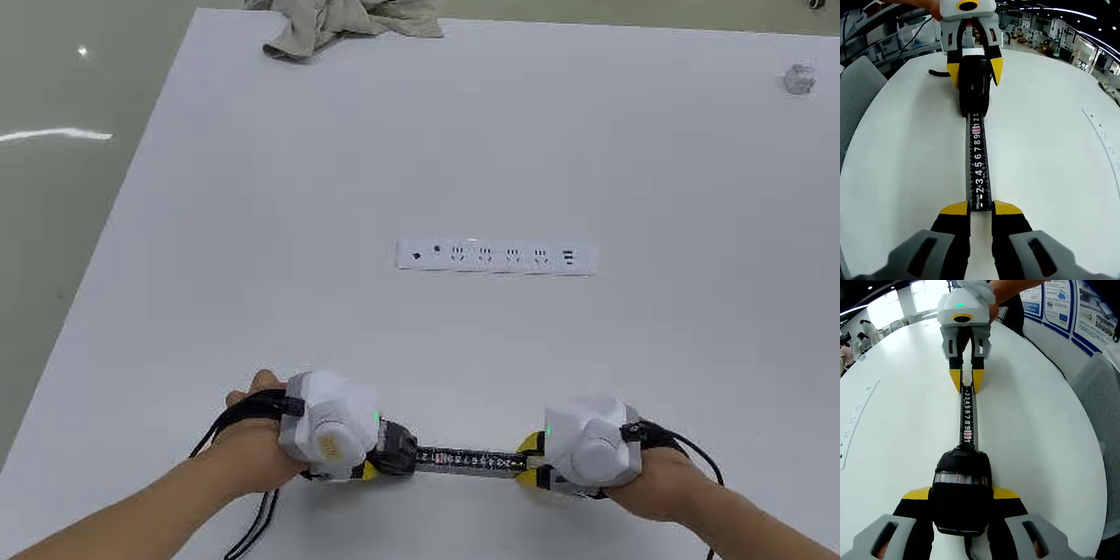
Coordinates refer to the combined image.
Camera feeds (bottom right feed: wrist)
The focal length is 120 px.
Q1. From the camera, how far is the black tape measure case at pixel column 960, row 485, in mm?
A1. 71 mm

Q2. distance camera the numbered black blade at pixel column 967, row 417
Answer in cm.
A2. 19.7 cm

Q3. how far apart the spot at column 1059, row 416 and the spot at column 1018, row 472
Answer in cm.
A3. 14.8 cm

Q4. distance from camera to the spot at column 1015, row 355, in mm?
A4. 354 mm

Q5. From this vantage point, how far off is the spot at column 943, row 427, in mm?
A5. 194 mm

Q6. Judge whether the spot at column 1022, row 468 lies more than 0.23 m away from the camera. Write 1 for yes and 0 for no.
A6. 0

